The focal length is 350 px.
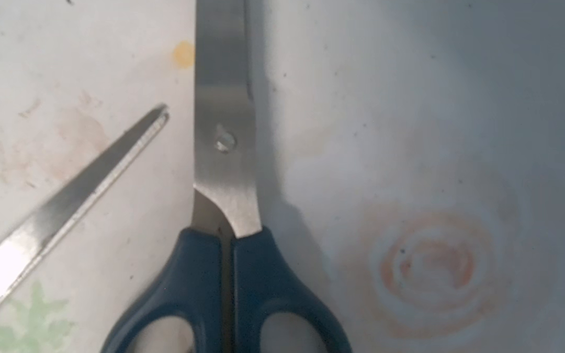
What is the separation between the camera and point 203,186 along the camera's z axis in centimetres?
8.5

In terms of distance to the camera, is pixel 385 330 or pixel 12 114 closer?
pixel 12 114

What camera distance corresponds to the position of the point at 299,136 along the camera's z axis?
0.10m

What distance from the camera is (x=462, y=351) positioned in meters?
0.11

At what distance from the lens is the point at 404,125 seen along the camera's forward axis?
0.10m

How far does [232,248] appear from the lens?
0.09 meters

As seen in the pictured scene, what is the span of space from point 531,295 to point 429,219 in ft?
0.13

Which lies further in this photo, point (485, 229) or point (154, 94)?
point (485, 229)

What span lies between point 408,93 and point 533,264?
0.196ft

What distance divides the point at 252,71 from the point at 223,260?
0.04 metres

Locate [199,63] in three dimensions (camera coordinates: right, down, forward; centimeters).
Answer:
(-2.1, -2.6, 8.4)

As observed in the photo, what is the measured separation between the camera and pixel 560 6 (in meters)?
0.11

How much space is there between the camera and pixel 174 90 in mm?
86

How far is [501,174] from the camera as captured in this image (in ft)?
0.37

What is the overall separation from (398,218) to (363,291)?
0.069ft

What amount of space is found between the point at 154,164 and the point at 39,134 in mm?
30

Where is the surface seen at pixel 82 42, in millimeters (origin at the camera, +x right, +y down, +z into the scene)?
(-50, -31, 79)

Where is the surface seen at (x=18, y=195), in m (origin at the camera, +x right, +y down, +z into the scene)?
(-0.067, 0.005, 0.078)

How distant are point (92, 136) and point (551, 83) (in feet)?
0.41

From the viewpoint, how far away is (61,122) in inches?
3.13

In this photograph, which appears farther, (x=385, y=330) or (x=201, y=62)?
(x=385, y=330)
